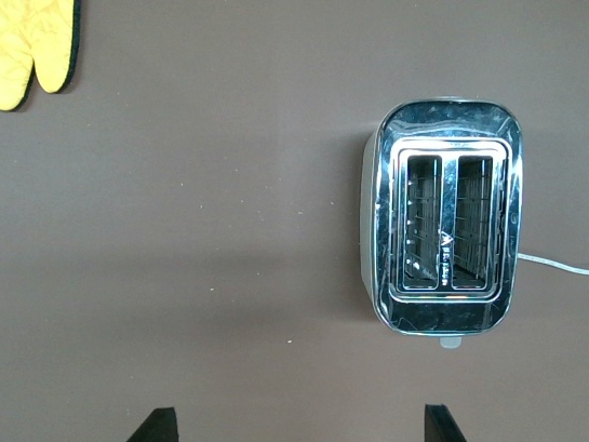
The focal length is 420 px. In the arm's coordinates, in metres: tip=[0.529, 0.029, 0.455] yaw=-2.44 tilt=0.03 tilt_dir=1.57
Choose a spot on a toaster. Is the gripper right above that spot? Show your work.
Toaster: pixel (445, 249)
Where the gripper would land: (325, 257)
Gap right in the image ≈ 0.130 m
Gap up in the image ≈ 0.032 m
Image right, in the arm's axes = (cos(yaw), sin(yaw)) = (cos(-2.44), sin(-2.44)) = (-0.764, -0.645)
Image up, in the arm's axes = (-sin(yaw), cos(yaw)) = (0.645, -0.764)
Move = gap right · image right + gap up · image up = 0.130 · (-0.764, -0.645) + 0.032 · (0.645, -0.764) = (-0.079, -0.108) m
New position = tip + move = (0.529, 0.029) + (-0.079, -0.108) = (0.450, -0.079) m
Distance to move = √((-0.079)² + (-0.108)²) = 0.134 m
Lined up (within 0.02 m)? 0.134 ≥ 0.02, so no
